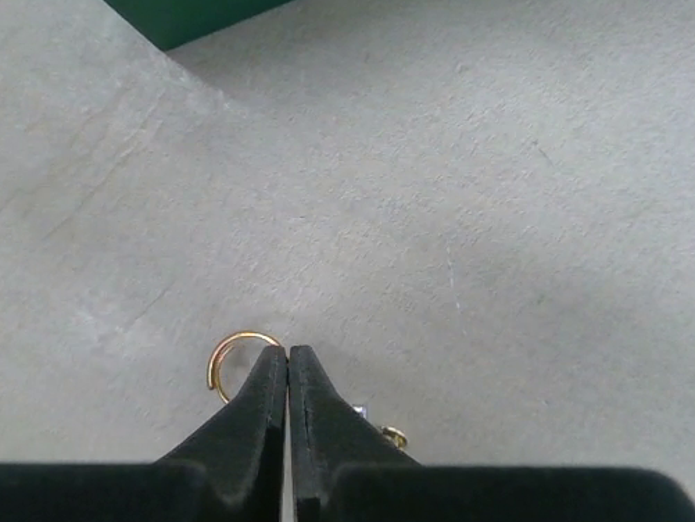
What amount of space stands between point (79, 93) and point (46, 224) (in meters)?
0.036

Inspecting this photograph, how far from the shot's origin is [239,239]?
6.29 inches

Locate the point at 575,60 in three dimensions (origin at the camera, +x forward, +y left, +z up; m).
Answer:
(0.158, -0.056, 0.050)

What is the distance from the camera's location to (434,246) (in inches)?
6.35

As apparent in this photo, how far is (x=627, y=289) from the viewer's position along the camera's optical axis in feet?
0.537

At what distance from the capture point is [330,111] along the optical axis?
157mm

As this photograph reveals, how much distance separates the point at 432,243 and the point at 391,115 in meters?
0.034

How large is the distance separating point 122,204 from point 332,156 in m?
0.057

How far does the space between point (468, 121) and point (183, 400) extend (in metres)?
0.106

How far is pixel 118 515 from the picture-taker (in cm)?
3.0

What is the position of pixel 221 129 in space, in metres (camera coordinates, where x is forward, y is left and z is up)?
(0.157, 0.033, 0.034)

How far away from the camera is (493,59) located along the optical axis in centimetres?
15.7

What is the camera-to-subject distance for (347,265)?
0.161m

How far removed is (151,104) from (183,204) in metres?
0.027

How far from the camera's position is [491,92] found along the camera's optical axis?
0.158 m

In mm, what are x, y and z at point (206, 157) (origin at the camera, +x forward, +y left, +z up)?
(157, 37, 27)

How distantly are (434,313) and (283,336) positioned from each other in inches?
1.61

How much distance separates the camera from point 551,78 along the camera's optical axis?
0.158 meters
